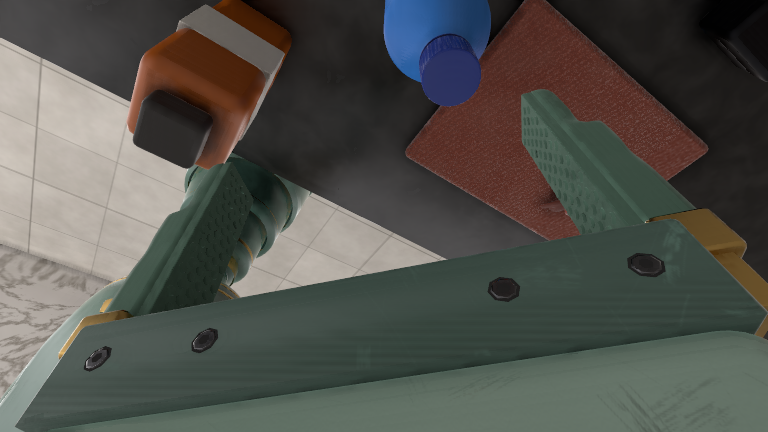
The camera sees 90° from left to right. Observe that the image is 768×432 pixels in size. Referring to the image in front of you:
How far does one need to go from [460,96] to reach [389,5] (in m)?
0.10

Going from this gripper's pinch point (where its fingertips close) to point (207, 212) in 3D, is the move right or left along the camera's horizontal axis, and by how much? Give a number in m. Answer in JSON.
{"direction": "left", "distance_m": 0.055}

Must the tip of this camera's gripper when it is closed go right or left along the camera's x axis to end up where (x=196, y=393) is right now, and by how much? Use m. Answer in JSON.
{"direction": "left", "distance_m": 0.025}

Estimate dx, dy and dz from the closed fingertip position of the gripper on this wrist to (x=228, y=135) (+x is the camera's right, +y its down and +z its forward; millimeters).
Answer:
(-123, -40, 161)

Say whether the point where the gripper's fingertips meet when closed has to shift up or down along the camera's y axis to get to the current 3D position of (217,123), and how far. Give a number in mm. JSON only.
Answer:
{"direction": "up", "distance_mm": 47}

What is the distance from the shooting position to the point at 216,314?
0.07 metres

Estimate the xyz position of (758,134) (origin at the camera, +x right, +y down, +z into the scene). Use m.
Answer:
(0.503, -0.110, 0.518)

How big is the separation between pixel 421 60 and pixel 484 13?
7.4 cm

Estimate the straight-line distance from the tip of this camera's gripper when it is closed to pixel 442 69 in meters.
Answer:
0.08

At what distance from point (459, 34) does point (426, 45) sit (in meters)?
0.03

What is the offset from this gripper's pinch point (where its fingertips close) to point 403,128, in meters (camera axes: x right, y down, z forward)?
(0.030, -0.093, 0.372)

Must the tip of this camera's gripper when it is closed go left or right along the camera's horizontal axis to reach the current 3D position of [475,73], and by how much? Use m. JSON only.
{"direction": "right", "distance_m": 0.051}

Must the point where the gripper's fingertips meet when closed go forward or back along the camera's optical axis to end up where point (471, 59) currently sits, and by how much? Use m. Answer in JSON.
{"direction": "forward", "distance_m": 0.048}

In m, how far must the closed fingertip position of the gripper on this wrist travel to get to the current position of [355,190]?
0.44

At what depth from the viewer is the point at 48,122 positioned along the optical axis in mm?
1525

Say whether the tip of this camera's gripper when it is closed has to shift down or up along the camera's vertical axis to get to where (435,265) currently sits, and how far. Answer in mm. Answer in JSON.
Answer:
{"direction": "down", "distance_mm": 34}

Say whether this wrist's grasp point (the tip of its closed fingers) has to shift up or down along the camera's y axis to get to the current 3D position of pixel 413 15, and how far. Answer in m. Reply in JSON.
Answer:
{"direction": "up", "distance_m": 0.100}

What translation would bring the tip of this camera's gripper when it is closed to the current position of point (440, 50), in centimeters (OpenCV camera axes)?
(3.2, -5.9, 4.7)

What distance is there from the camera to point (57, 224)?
188.4cm

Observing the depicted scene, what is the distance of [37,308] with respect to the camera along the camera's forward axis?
189.0 centimetres
